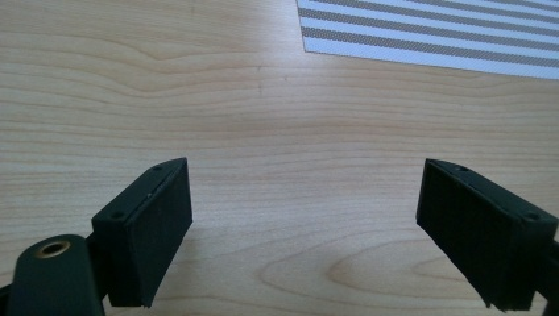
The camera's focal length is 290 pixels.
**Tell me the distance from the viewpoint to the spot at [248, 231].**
Around 4.8 inches.

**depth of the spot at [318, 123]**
Around 6.2 inches.

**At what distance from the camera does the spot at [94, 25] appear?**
Around 6.5 inches.

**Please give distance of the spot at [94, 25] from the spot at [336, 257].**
Around 7.3 inches.

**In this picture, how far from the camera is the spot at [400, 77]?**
Around 7.5 inches.

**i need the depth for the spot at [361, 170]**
Around 5.8 inches.

